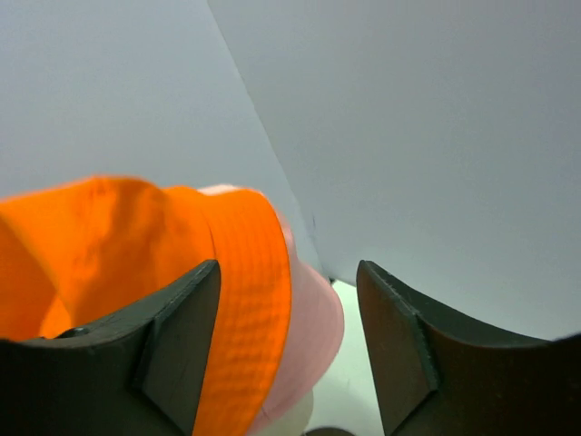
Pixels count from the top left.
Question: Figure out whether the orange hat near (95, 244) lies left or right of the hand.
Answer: left

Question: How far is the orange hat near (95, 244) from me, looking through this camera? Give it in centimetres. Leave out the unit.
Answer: 19

